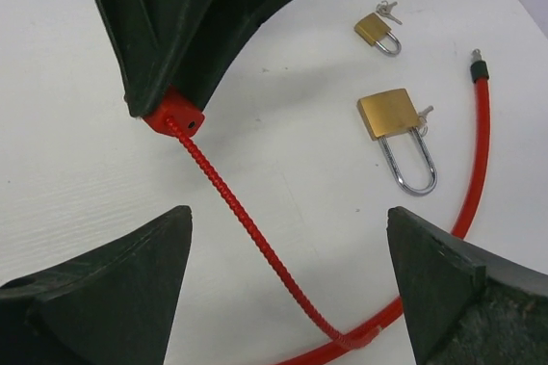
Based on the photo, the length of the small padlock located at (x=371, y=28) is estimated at 5.8 cm.
